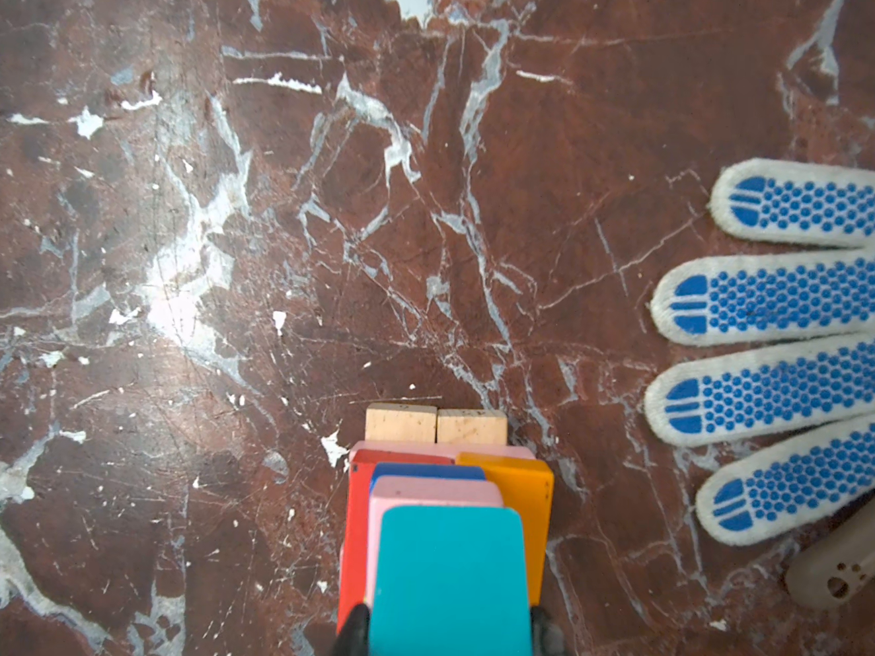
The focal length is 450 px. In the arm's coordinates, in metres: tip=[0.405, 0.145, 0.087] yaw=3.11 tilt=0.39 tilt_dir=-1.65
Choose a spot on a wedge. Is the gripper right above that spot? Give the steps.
Wedge: pixel (449, 560)
Where the gripper would land: (437, 626)
Gap right in the picture: about 0.003 m
Gap up in the picture: about 0.014 m
Picture right, in the arm's axes = (cos(yaw), sin(yaw)) = (cos(3.11), sin(3.11)) = (-1.000, 0.032)
Picture up, in the arm's axes = (-sin(yaw), cos(yaw)) = (-0.032, -1.000)
Move = gap right * picture right + gap up * picture up = 0.003 * (-1.000, 0.032) + 0.014 * (-0.032, -1.000) = (-0.003, -0.014) m
Goal = tip + move = (0.405, 0.145) + (-0.003, -0.014) = (0.402, 0.131) m
Length of the move = sqrt((-0.003)^2 + (-0.014)^2) = 0.014 m
Lined up (within 0.02 m)? 0.014 < 0.02, so yes
